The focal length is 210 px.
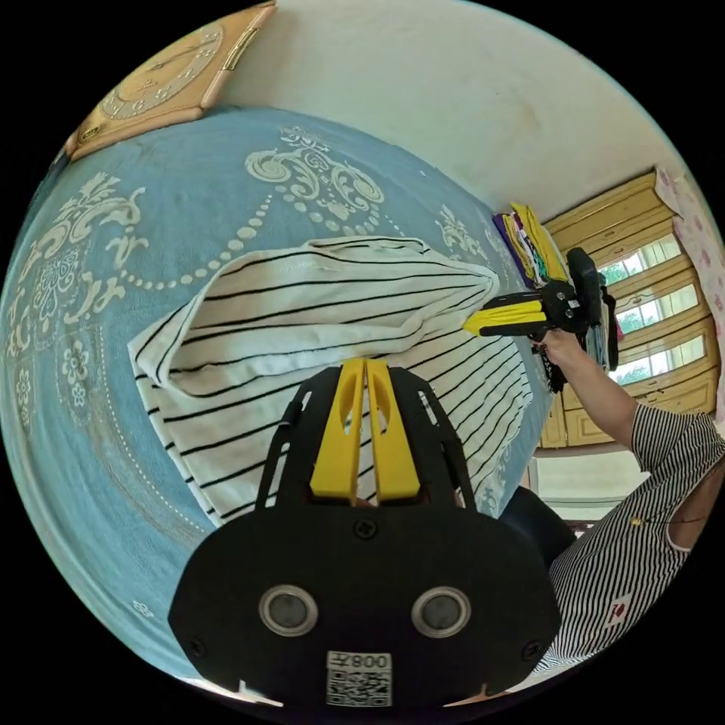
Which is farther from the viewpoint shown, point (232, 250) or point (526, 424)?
point (526, 424)

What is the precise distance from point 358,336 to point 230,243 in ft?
0.583

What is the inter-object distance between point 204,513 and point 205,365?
125 millimetres

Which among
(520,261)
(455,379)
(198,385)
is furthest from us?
(520,261)

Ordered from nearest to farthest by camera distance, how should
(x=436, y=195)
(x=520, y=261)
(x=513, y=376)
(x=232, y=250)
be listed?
(x=232, y=250) < (x=513, y=376) < (x=436, y=195) < (x=520, y=261)

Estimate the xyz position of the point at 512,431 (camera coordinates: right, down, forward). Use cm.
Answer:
(28.1, 11.9, 33.9)

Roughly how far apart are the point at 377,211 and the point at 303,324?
285mm

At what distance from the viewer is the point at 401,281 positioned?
283mm

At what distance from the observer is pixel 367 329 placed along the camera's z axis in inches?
8.81

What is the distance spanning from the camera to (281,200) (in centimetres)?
22.3

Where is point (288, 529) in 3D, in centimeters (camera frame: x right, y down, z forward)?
(-2.1, 4.3, 4.5)

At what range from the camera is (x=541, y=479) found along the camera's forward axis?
5.313 feet

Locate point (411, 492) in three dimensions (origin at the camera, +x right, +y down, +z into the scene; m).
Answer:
(0.015, 0.040, 0.061)

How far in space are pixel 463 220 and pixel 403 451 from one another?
2.519ft

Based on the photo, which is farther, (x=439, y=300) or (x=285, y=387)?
(x=439, y=300)

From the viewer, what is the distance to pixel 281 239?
214 mm

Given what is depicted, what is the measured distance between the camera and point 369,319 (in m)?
0.238

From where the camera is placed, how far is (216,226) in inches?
6.75

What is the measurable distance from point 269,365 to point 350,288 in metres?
0.125

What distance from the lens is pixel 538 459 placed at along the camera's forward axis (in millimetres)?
1647

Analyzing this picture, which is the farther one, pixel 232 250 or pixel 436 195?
pixel 436 195

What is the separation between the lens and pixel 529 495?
36.8cm

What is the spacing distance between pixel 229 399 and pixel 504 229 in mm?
1294
